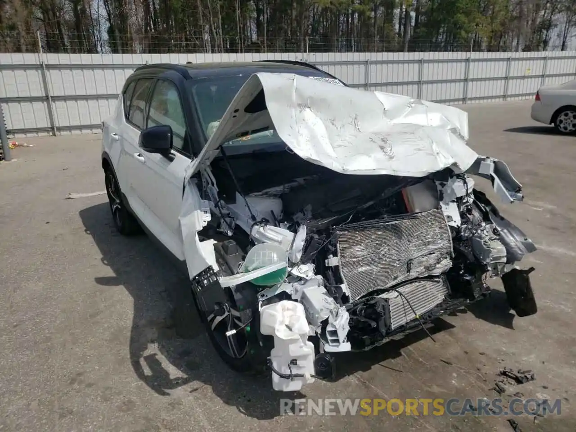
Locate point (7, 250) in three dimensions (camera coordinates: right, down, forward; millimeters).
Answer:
(-3108, 381, 5156)

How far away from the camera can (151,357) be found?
10.6 feet

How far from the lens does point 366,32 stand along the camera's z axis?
124ft

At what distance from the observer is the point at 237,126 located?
2.86 meters

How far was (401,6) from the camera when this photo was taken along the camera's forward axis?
37125 mm

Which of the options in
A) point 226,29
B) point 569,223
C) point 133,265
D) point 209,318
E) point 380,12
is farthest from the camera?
point 380,12

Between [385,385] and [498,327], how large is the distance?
1.15 meters

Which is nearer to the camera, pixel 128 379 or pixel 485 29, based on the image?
pixel 128 379

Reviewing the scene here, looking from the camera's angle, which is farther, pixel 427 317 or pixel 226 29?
pixel 226 29

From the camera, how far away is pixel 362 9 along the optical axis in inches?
1362

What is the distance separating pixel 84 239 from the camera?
5449 mm

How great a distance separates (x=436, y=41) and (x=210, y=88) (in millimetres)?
37399

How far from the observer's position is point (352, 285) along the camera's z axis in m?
2.76

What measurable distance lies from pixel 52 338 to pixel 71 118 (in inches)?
468

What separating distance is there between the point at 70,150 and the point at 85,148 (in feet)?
1.20

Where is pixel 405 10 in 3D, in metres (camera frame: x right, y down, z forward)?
(9.68, -17.00, 38.44)

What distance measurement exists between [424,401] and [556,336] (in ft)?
4.26

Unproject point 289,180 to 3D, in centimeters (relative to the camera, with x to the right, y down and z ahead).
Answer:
(1, -25, 328)

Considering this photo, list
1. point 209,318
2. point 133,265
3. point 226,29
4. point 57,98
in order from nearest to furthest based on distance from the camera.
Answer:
point 209,318, point 133,265, point 57,98, point 226,29

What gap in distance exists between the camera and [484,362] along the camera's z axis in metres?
3.05

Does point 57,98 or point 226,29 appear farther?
point 226,29

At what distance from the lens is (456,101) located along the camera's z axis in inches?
787

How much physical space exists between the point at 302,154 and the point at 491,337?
1.99 m
